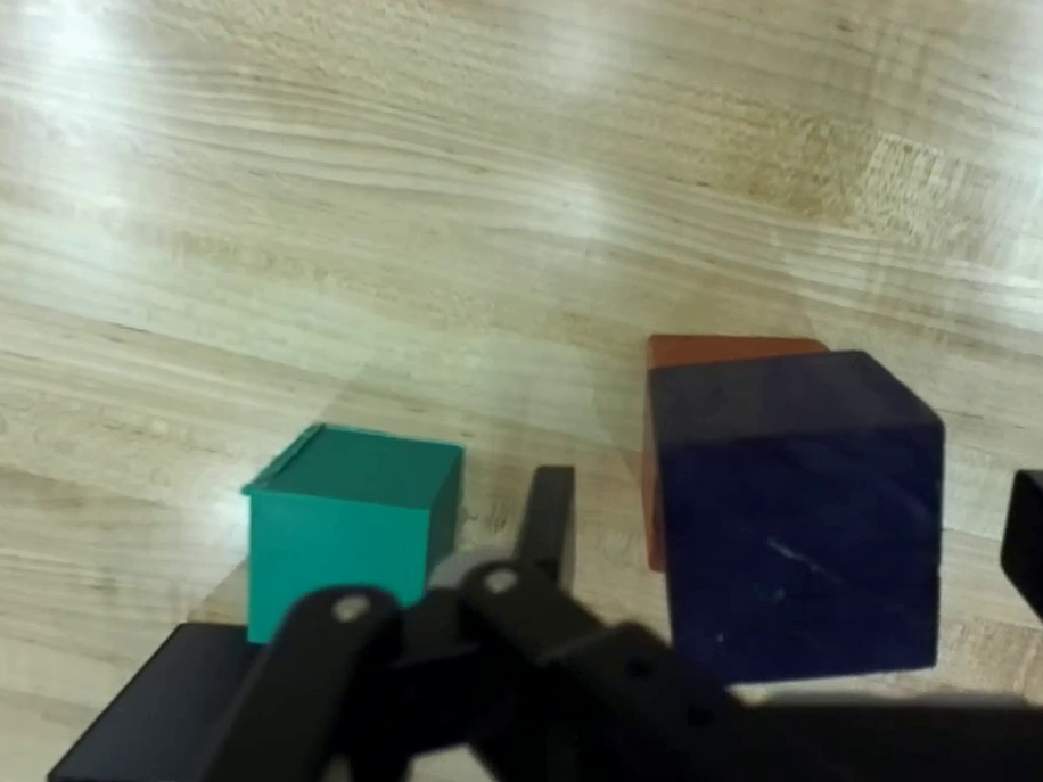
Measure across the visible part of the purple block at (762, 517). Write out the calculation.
Real size ~ 4.9 cm
Endpoints: (658, 520), (941, 512)
Apparent size = sqrt((941 - 658)**2 + (520 - 512)**2) = 283 px
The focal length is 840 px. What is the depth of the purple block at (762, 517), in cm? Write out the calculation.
Depth = focal length * real size / apparent size = 840 * 4.9 / 283 = 14.5 cm
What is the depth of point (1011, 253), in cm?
23.3
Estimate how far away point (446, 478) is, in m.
0.227
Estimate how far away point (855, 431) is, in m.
0.142
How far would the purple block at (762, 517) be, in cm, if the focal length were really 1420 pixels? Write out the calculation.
Depth = focal length * real size / apparent size = 1420 * 4.9 / 283 = 24.6 cm
